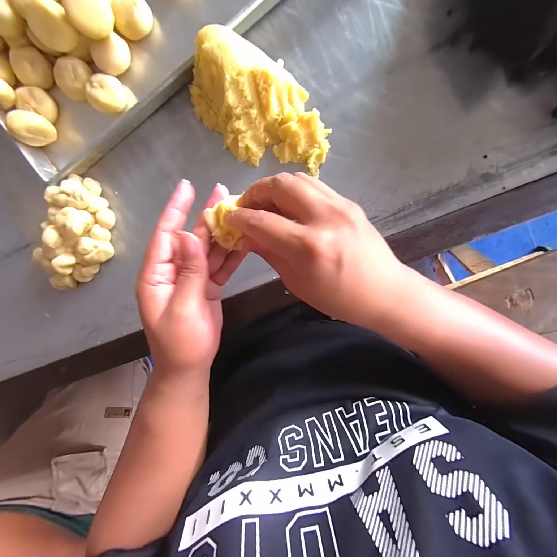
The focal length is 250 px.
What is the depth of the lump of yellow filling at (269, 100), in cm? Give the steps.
Edges: (195, 39), (319, 174)
Actual span ≈ 18.0 cm
Apparent span = √((319 − 195)² + (174 − 39)²) = 183 px
Distance = focal length × actual span / apparent span = 250 × 18.0 / 183 = 24.6 cm
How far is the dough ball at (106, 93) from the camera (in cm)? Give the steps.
Edges: (85, 93), (126, 93)
Actual span ≈ 4.6 cm
Apparent span = 126 − 85 = 41 px
Distance = focal length × actual span / apparent span = 250 × 4.6 / 41 = 28.0 cm
